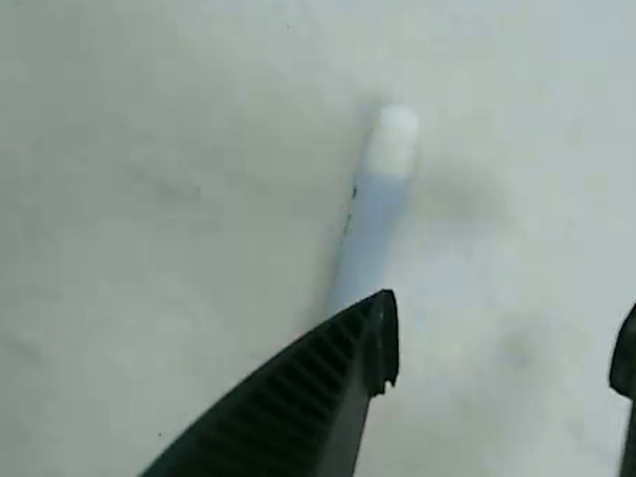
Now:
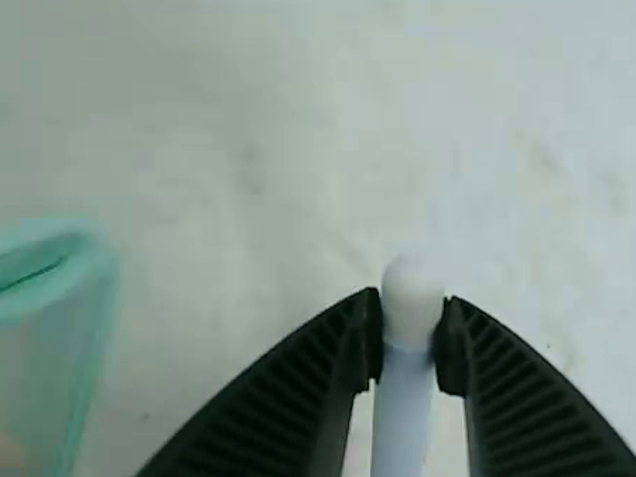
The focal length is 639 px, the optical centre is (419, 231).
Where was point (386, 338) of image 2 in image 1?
moved
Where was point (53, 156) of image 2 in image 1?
out of view
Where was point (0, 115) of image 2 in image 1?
out of view
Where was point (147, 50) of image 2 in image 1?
out of view
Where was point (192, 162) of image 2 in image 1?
out of view
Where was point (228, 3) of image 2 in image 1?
out of view
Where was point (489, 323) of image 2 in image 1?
on the gripper
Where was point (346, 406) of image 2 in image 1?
on the gripper
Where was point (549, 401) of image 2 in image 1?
on the gripper
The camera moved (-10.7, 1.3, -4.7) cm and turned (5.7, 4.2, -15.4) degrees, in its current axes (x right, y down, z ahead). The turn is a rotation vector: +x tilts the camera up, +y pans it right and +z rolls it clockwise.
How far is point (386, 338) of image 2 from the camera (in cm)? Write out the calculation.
In image 1: it moved, so can't triangulate
Estimated depth ≈ 13.6 cm
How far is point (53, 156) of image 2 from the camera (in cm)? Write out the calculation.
In image 1: out of view, so can't triangulate
Estimated depth ≈ 21.8 cm
